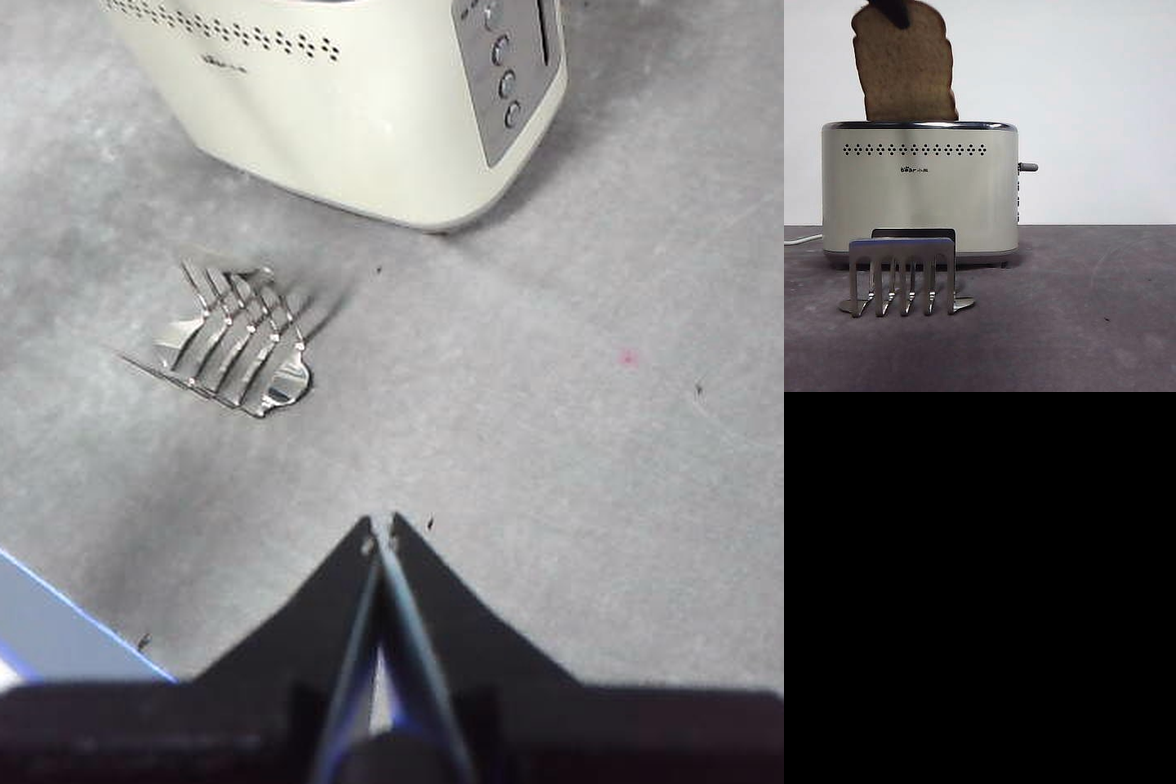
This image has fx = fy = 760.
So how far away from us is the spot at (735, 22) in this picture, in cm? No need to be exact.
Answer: It's 47 centimetres away.
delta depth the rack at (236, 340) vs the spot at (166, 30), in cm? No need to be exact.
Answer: by 7 centimetres
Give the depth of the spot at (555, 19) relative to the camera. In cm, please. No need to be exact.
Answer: I'd say 40 centimetres.
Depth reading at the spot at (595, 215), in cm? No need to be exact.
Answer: The camera is 44 centimetres from the spot at (595, 215).
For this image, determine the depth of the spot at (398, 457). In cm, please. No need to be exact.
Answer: Estimated at 40 centimetres.
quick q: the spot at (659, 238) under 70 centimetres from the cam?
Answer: Yes.
